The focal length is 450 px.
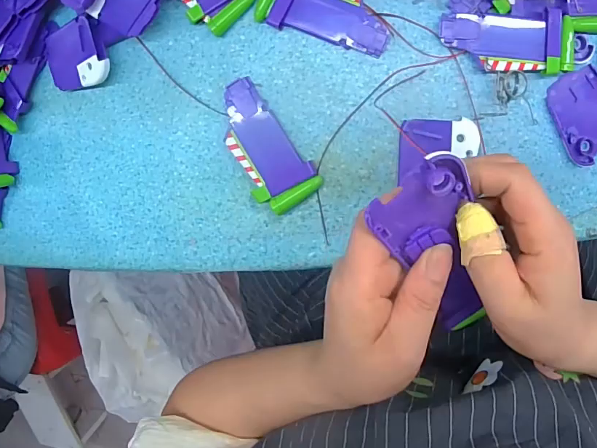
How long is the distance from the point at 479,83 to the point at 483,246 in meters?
0.13

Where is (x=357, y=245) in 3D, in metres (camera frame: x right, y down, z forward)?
(0.028, 0.010, 0.213)

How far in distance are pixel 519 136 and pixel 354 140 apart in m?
0.11

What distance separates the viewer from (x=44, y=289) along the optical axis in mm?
763

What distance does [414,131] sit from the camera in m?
0.28

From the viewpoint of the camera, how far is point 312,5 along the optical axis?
0.26 meters

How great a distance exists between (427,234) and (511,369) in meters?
0.11

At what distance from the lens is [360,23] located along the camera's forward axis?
0.862 feet

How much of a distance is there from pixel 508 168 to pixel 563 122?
110 mm

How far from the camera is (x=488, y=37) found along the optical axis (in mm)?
245

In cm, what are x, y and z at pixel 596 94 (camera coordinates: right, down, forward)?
(20.5, -8.7, 24.9)

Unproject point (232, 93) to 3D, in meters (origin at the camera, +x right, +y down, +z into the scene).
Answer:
(-0.046, -0.086, 0.288)

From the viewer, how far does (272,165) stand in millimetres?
292

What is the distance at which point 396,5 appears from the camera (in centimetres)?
26.1

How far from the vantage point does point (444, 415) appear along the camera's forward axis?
21.3 centimetres

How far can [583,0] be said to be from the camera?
8.78 inches
